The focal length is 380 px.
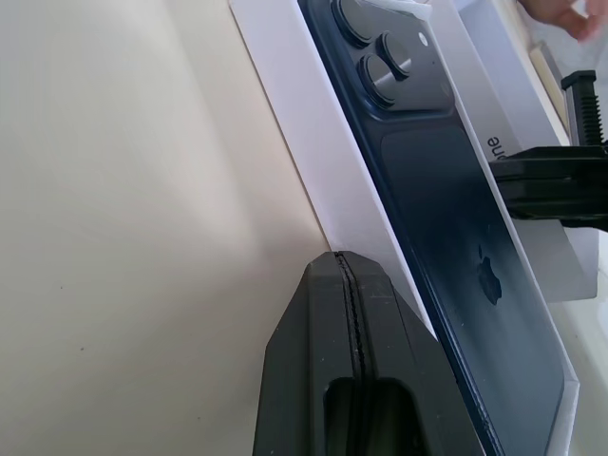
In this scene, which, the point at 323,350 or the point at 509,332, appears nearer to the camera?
the point at 323,350

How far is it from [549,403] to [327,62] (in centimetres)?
12.5

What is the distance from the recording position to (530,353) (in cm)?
12.0

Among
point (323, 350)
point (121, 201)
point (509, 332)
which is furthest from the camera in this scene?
point (509, 332)

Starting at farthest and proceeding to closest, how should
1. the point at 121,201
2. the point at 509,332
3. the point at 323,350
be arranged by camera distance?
the point at 509,332 > the point at 121,201 > the point at 323,350

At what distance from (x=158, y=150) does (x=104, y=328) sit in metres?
0.043

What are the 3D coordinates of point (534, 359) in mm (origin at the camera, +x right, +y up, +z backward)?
(74, -42, -120)

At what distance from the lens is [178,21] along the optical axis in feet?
0.356

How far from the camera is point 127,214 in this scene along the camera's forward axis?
8.1 centimetres

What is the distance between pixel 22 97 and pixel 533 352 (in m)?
0.156

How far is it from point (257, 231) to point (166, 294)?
0.029 m

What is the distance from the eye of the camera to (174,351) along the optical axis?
0.078 metres

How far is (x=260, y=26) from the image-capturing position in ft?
0.353

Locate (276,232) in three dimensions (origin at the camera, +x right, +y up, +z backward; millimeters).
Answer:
(-8, -1, -104)

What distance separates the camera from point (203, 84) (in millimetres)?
105

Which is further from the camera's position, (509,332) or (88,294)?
(509,332)

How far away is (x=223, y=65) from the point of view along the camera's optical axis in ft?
0.363

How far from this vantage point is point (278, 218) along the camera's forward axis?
0.105 metres

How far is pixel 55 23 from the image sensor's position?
0.280ft

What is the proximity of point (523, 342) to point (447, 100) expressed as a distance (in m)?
0.088

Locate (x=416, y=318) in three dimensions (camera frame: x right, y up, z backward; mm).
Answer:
(20, -16, -69)

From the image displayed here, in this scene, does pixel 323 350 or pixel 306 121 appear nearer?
pixel 323 350
